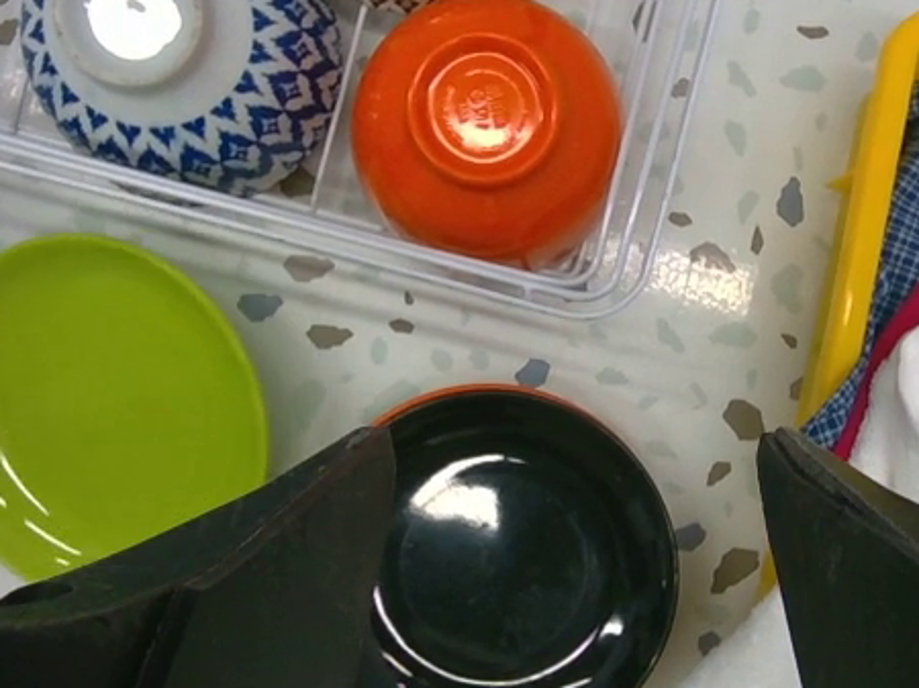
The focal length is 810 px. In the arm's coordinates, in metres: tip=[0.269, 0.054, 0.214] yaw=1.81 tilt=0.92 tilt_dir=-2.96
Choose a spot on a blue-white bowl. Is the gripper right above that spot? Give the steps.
Blue-white bowl: pixel (180, 39)
Where the gripper would land: (549, 405)
Offset right in the image ≈ -0.124 m
Offset up in the image ≈ 0.124 m
Image right, in the arm's axes = (cos(yaw), sin(yaw)) = (cos(1.81), sin(1.81)) = (-0.237, 0.972)
Image up, in the arm's axes = (-sin(yaw), cos(yaw)) = (-0.972, -0.237)
Move = offset right × image right + offset up × image up = -0.124 × (-0.237, 0.972) + 0.124 × (-0.972, -0.237) = (-0.091, -0.150) m
New position = tip + move = (0.269, 0.054) + (-0.091, -0.150) = (0.178, -0.096) m
Length of the move = √((-0.091)² + (-0.150)²) = 0.175 m
Lined up (within 0.02 m)? 0.175 ≥ 0.02, so no
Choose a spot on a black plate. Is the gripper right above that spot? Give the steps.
Black plate: pixel (525, 597)
Where the gripper would land: (549, 405)
Offset right in the image ≈ -0.009 m
Offset up in the image ≈ -0.080 m
Image right, in the arm's axes = (cos(yaw), sin(yaw)) = (cos(1.81), sin(1.81)) = (-0.237, 0.972)
Image up, in the arm's axes = (-sin(yaw), cos(yaw)) = (-0.972, -0.237)
Move = offset right × image right + offset up × image up = -0.009 × (-0.237, 0.972) + (-0.080) × (-0.972, -0.237) = (0.080, 0.010) m
New position = tip + move = (0.269, 0.054) + (0.080, 0.010) = (0.349, 0.064) m
Length of the move = √(0.080² + 0.010²) = 0.081 m
Lined up (within 0.02 m)? 0.081 ≥ 0.02, so no
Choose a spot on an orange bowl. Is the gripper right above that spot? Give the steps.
Orange bowl: pixel (489, 117)
Where the gripper would land: (549, 405)
Offset right in the image ≈ -0.021 m
Offset up in the image ≈ 0.099 m
Image right, in the arm's axes = (cos(yaw), sin(yaw)) = (cos(1.81), sin(1.81)) = (-0.237, 0.972)
Image up, in the arm's axes = (-sin(yaw), cos(yaw)) = (-0.972, -0.237)
Move = offset right × image right + offset up × image up = -0.021 × (-0.237, 0.972) + 0.099 × (-0.972, -0.237) = (-0.091, -0.044) m
New position = tip + move = (0.269, 0.054) + (-0.091, -0.044) = (0.178, 0.010) m
Length of the move = √((-0.091)² + (-0.044)²) = 0.101 m
Lined up (within 0.02 m)? 0.101 ≥ 0.02, so no
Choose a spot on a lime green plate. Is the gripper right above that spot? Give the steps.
Lime green plate: pixel (111, 423)
Where the gripper would land: (549, 405)
Offset right in the image ≈ -0.184 m
Offset up in the image ≈ -0.008 m
Image right, in the arm's axes = (cos(yaw), sin(yaw)) = (cos(1.81), sin(1.81)) = (-0.237, 0.972)
Image up, in the arm's axes = (-sin(yaw), cos(yaw)) = (-0.972, -0.237)
Move = offset right × image right + offset up × image up = -0.184 × (-0.237, 0.972) + (-0.008) × (-0.972, -0.237) = (0.051, -0.177) m
New position = tip + move = (0.269, 0.054) + (0.051, -0.177) = (0.320, -0.123) m
Length of the move = √(0.051² + (-0.177)²) = 0.184 m
Lined up (within 0.02 m)? 0.184 ≥ 0.02, so no
